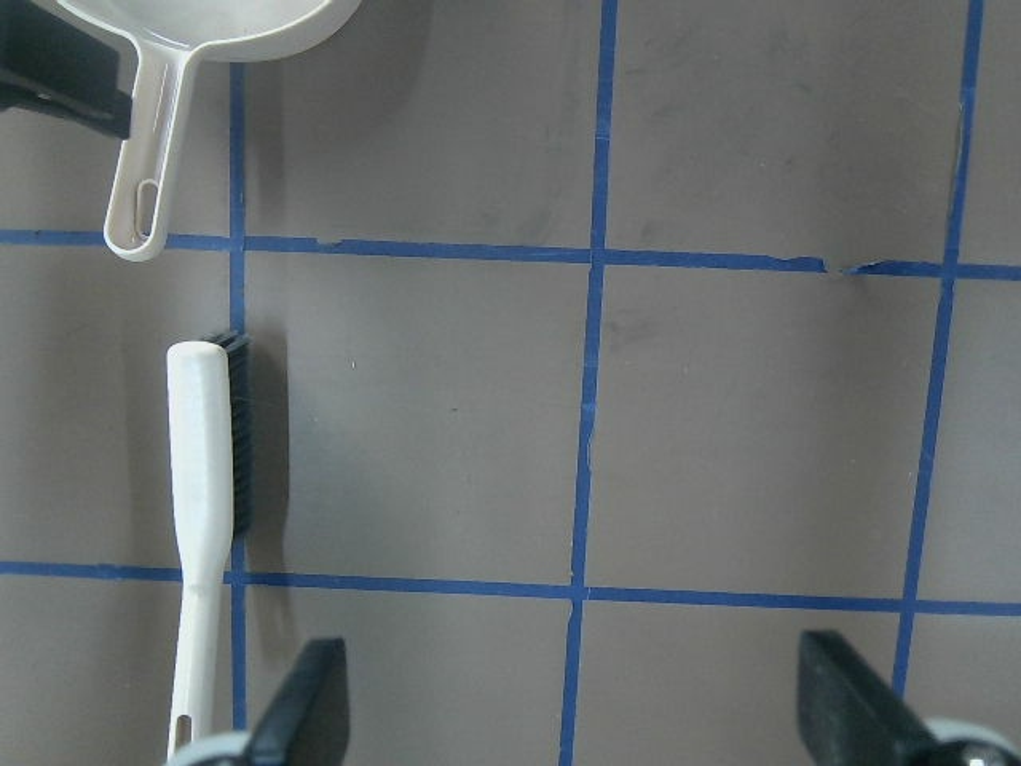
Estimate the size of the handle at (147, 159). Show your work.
True size ≈ 12.3 cm
Endpoints: (131, 259), (167, 48)
Size in the image = √((167 - 131)² + (259 - 48)²) = 214 px
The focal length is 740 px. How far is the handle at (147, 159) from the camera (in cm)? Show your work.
Depth = focal length × true size / size in the image = 740 × 12.3 / 214 = 42.5 cm
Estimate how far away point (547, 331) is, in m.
0.507
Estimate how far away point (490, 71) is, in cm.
48.4
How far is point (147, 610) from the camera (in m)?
0.539
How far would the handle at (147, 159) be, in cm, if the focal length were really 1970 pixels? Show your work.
Depth = focal length × true size / size in the image = 1970 × 12.3 / 214 = 113.2 cm
